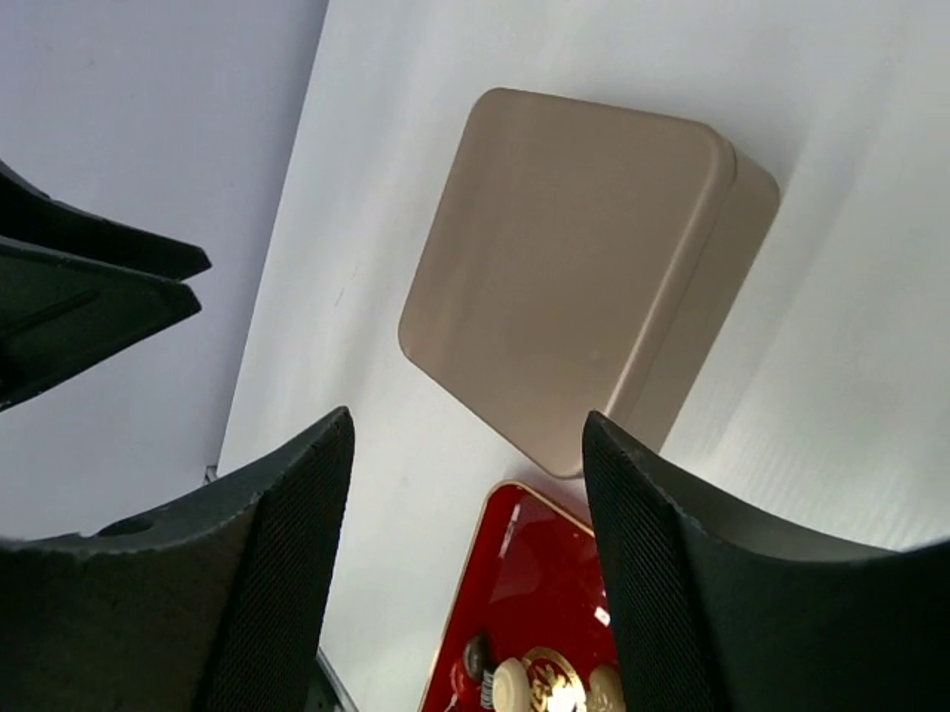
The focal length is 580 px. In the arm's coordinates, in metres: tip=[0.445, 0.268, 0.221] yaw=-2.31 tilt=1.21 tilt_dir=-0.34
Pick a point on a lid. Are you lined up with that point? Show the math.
Lid: at (579, 206)
Spot straight below the gripper: (762, 441)
Gap right in the image: about -0.057 m
Gap up in the image: about 0.119 m
Image right, in the arm's axes = (cos(yaw), sin(yaw)) = (cos(-2.31), sin(-2.31)) = (-0.674, -0.739)
Image up, in the arm's axes = (-sin(yaw), cos(yaw)) = (0.739, -0.674)
Move = gap right * image right + gap up * image up = -0.057 * (-0.674, -0.739) + 0.119 * (0.739, -0.674) = (0.126, -0.038) m
New position = tip + move = (0.445, 0.268) + (0.126, -0.038) = (0.571, 0.230) m
Length of the move = sqrt(0.126^2 + (-0.038)^2) = 0.132 m
Lined up (within 0.02 m)? 0.132 >= 0.02, so no
